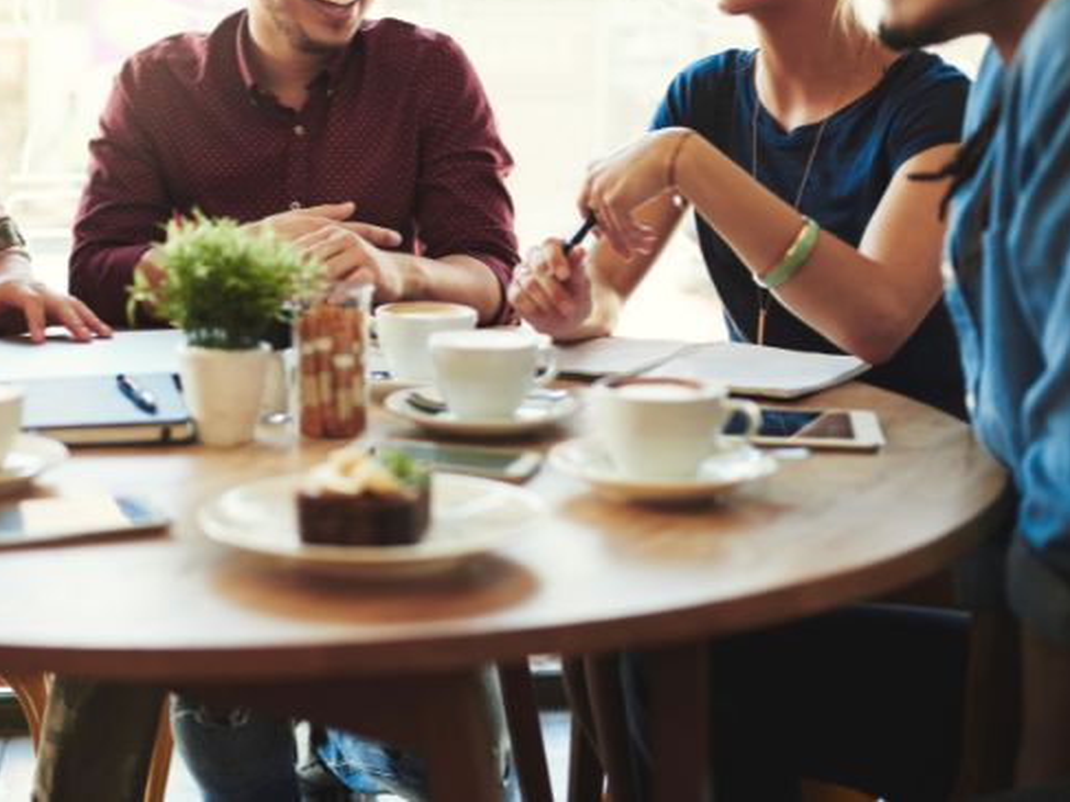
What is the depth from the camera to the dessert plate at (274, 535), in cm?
117.5
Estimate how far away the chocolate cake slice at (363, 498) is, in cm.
112.0
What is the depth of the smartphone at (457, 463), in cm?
139.8
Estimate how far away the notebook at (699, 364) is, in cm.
181.6
